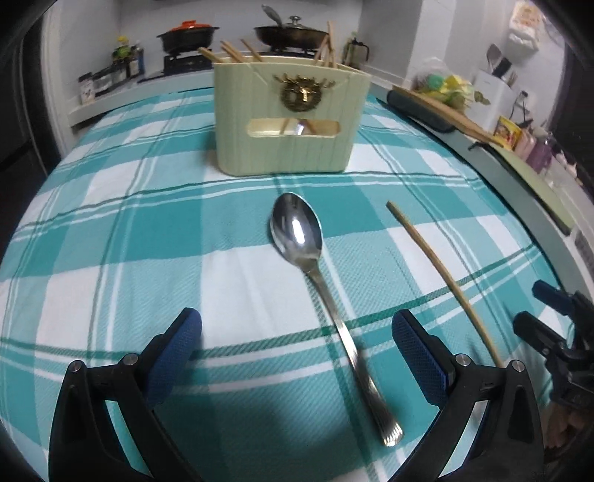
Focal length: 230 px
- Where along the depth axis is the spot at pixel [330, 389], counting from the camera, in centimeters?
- 11.5 cm or so.
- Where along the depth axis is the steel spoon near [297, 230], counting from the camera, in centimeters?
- 17.1 cm or so.
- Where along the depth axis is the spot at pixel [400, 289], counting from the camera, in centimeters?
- 16.7 cm or so.
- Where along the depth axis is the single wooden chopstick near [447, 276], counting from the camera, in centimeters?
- 17.6 cm or so.
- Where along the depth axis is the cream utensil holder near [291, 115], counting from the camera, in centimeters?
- 19.4 cm or so.
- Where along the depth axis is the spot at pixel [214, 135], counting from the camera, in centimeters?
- 30.2 cm or so.
